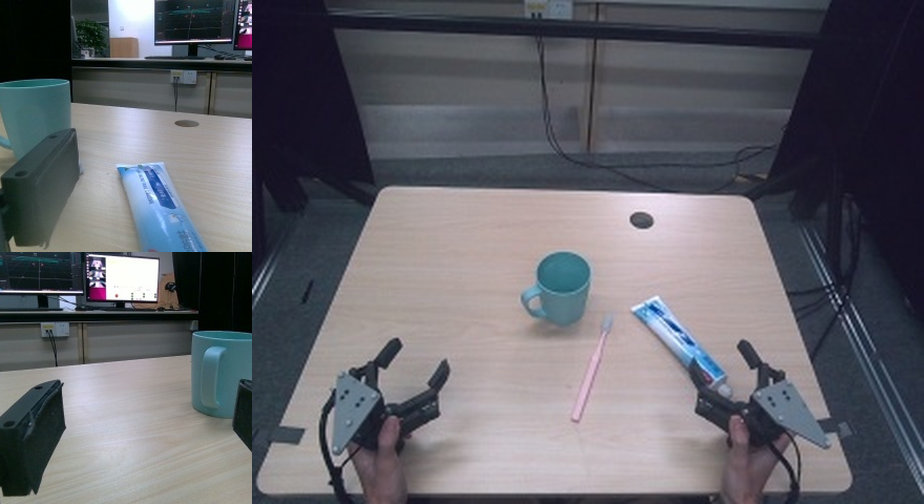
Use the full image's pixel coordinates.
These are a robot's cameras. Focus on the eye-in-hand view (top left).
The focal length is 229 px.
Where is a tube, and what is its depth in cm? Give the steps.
Position in the image: (159, 205)
Opposite edges: (132, 217), (180, 203)
Apparent span = √((180 − 132)² + (217 − 203)²) = 50 px
Real span ≈ 3.8 cm
Distance = focal length × real span ÷ apparent span = 229 × 3.8 ÷ 50 = 17.4 cm
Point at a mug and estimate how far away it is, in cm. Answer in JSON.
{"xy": [32, 115], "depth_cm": 26.1}
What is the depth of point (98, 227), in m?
0.185
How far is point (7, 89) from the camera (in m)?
0.248
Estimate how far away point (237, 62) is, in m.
1.197
